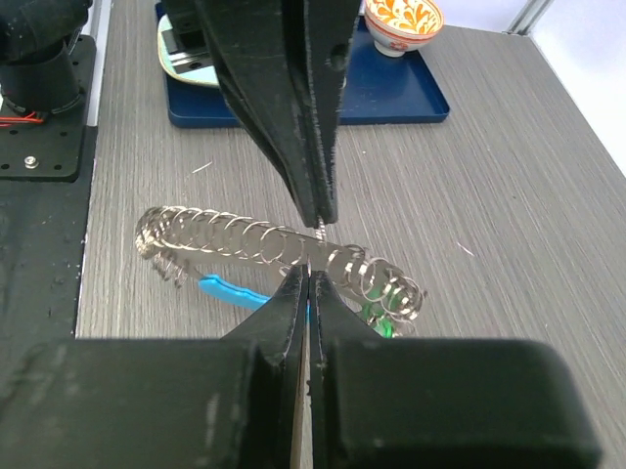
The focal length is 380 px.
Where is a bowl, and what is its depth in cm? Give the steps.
Location: (401, 24)
Edge pixels: (368, 28), (441, 28)
Apparent size = 441 - 368 = 73 px
True size: about 10.1 cm
Distance = focal length * true size / apparent size = 380 * 10.1 / 73 = 52.6 cm
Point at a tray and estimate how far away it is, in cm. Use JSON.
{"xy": [387, 90], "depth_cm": 51.7}
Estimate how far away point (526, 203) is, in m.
0.48
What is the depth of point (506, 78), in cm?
61.3
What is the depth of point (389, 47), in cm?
53.5
